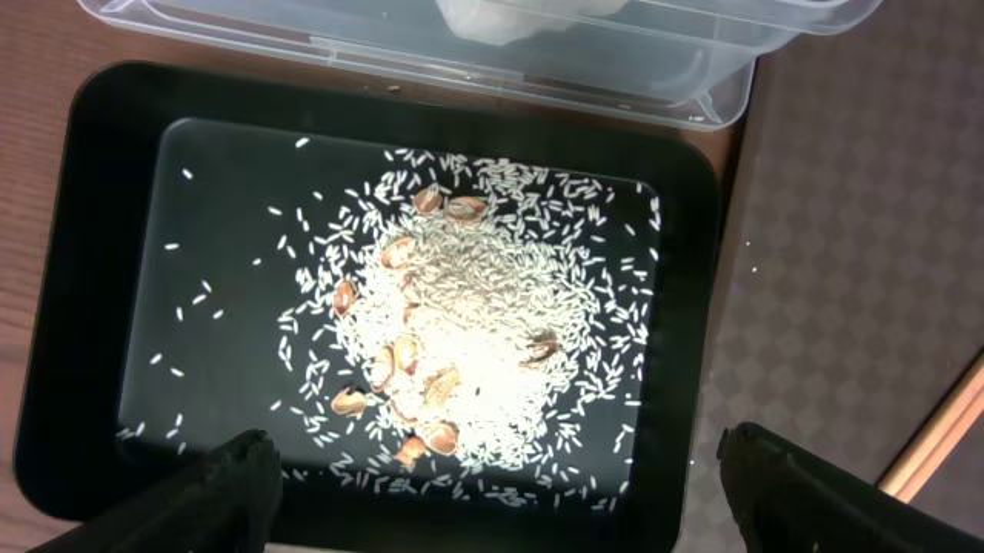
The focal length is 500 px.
What is the lateral distance, with direction, from the gripper tips to the black tray near [80, 473]? I need it in cm.

18.0 cm to the left

How far above or below the gripper's pointing line does the black tray near [80, 473] sit in the in-hand camera? I need it in cm.

9.9 cm down

Is the black tray near [80, 473] still farther away than 20 cm along the line the tool tip is pointing?

no

